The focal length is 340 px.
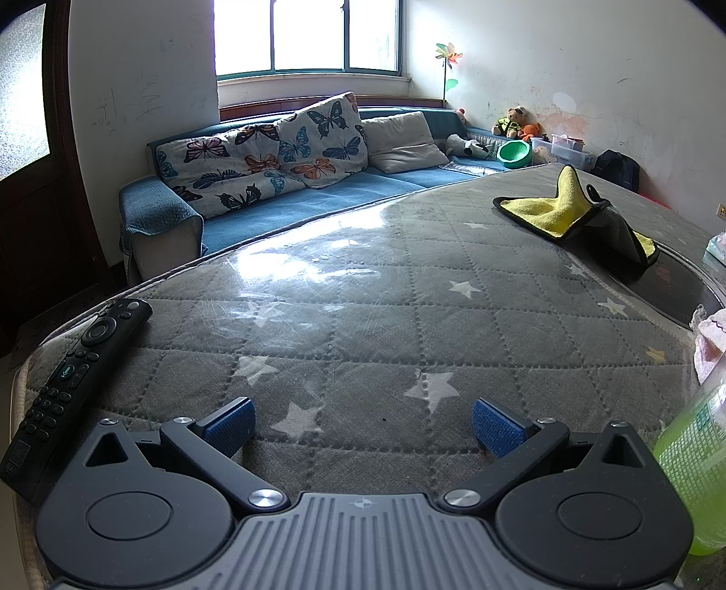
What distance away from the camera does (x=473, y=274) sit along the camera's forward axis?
28.2 cm

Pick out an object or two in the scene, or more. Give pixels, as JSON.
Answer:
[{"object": "translucent green container", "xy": [694, 476]}, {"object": "black remote", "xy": [73, 381]}]

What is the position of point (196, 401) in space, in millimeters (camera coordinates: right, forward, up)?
(-95, 170, -47)

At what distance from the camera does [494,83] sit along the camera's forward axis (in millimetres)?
2133

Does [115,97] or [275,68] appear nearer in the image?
[115,97]

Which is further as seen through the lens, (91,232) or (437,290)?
(91,232)

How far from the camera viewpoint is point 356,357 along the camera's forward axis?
0.20 metres

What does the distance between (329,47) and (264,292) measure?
9.928 ft

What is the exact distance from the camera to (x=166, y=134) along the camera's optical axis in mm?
1272

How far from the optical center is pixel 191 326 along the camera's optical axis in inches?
8.68

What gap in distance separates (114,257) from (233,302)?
1.66 meters

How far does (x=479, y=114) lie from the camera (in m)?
2.39

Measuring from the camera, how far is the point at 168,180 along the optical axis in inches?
47.23

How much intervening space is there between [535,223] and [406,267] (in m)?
0.21

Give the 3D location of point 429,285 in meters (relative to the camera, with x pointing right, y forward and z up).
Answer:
(0.052, 0.265, 0.025)

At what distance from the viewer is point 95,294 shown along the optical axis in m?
1.39

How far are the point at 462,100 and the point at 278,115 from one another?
1760 millimetres

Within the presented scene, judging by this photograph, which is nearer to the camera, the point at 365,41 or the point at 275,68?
the point at 275,68
